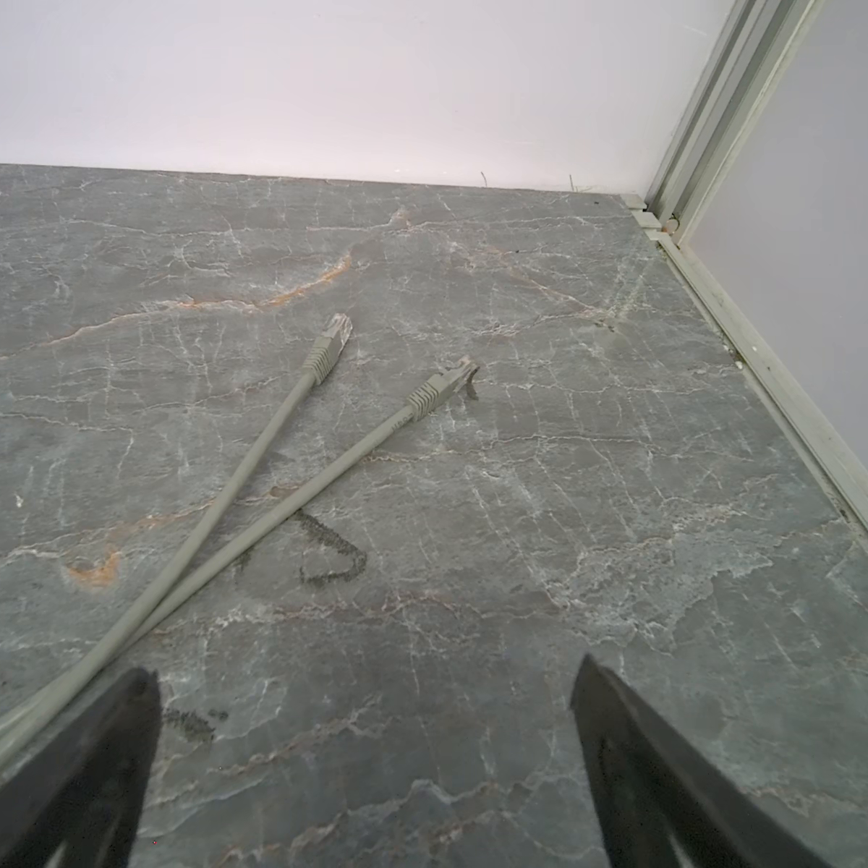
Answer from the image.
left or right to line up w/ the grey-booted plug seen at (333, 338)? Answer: left
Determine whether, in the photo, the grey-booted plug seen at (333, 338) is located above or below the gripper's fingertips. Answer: above
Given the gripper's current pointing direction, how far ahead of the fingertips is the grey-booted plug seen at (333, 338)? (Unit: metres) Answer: 0.174 m
